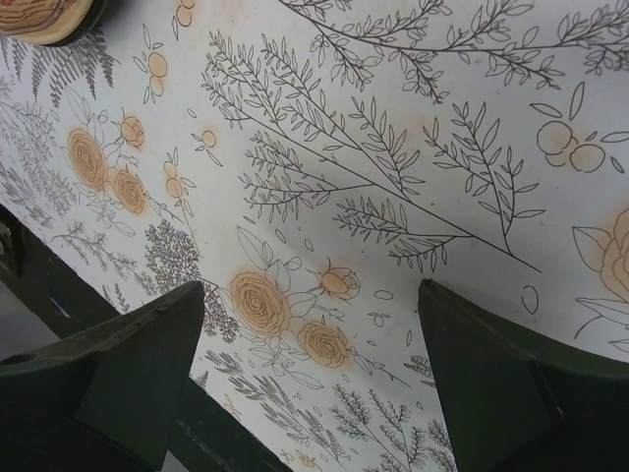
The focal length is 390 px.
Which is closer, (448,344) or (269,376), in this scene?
(448,344)

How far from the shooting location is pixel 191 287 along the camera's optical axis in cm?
13.5

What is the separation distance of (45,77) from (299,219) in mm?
192

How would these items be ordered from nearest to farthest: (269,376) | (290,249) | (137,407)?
(137,407)
(290,249)
(269,376)

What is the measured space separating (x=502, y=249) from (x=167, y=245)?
183 mm

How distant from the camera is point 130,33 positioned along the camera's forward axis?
7.25 inches

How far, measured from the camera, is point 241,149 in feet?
0.573

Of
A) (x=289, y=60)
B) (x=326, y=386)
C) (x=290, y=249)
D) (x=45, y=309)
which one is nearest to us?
(x=289, y=60)

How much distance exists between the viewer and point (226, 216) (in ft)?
0.642

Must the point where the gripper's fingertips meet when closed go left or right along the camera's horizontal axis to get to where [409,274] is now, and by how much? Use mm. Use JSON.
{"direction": "right", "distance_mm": 39}

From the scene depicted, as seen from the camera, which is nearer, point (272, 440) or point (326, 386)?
point (326, 386)

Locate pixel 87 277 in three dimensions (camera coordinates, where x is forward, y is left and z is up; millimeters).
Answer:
(305, 181, -30)

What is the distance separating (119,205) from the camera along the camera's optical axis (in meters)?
0.243

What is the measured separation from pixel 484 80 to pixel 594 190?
0.046 meters

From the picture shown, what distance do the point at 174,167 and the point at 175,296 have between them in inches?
4.00

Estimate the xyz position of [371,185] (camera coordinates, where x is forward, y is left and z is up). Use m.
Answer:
(0.147, -0.022, 0.021)

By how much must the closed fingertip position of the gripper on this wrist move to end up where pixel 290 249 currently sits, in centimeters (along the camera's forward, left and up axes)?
(3.2, 1.0, 1.5)

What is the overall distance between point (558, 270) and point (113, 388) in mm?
131

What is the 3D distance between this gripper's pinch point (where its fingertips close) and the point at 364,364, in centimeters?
5.9

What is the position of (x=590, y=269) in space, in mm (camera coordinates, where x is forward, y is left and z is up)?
(119, -86, -9)

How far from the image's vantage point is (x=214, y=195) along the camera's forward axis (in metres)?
0.195

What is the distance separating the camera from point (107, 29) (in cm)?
19.1

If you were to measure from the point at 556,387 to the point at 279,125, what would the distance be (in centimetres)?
13.2

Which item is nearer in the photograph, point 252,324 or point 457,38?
point 457,38

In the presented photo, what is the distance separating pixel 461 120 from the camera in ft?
0.403

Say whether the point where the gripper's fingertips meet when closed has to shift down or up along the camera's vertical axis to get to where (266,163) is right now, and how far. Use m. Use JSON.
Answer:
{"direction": "up", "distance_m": 0.053}

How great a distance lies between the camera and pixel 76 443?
0.070 m
